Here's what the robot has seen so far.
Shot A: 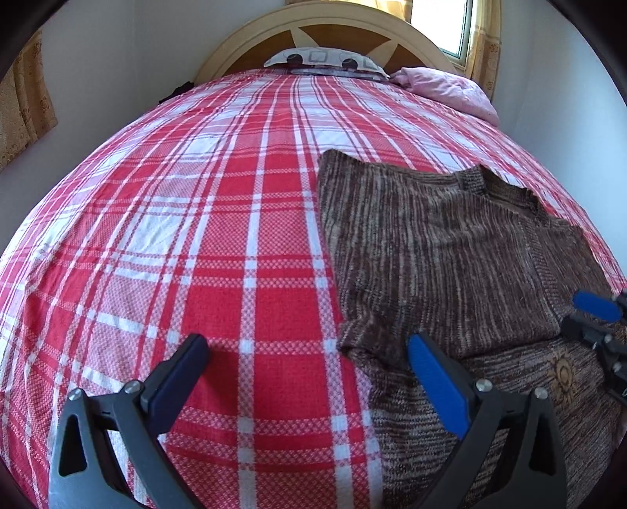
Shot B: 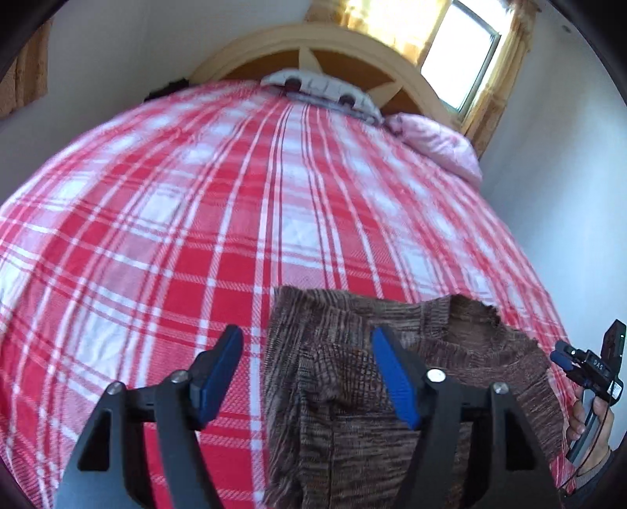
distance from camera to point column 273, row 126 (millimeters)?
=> 543
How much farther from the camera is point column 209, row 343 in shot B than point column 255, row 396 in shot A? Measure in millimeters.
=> 64
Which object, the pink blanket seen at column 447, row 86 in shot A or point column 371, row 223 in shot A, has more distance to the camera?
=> pink blanket seen at column 447, row 86 in shot A
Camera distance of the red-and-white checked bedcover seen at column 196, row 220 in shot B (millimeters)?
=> 234
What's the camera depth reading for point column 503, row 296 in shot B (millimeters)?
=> 347
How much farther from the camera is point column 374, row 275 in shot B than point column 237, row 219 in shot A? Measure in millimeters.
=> 88
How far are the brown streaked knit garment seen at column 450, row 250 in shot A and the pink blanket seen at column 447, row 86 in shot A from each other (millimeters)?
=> 1257
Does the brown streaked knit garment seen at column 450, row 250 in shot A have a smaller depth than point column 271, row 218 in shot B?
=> Yes.
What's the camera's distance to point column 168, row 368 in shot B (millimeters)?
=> 135
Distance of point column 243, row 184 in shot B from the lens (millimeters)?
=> 305
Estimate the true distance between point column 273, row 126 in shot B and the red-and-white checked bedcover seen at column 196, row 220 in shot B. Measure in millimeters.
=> 442
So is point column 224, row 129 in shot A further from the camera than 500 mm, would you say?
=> No.
